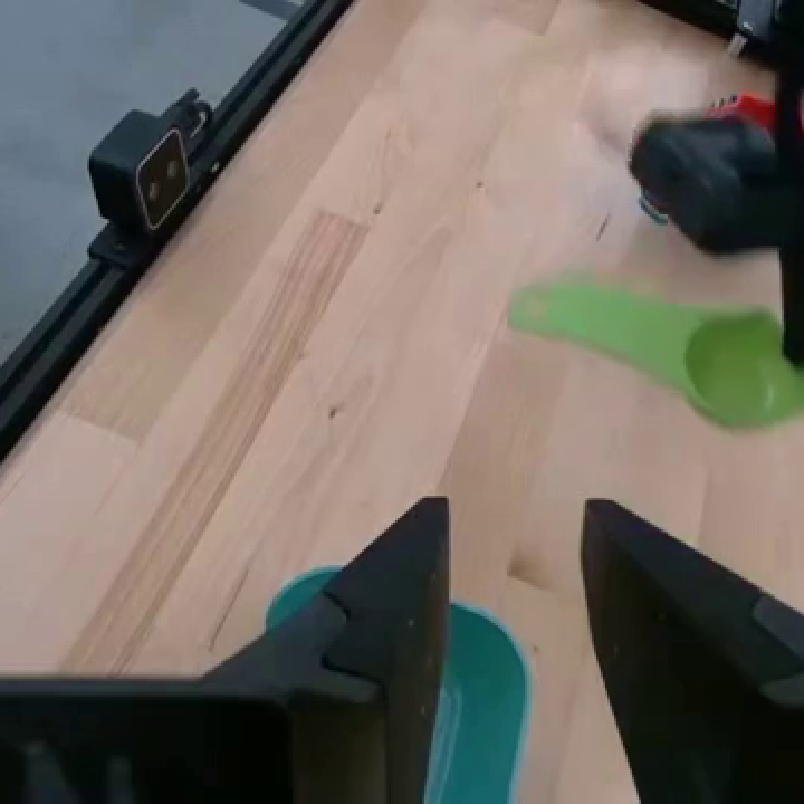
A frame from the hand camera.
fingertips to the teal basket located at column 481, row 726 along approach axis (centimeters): 13.3
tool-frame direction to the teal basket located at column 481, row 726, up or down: down
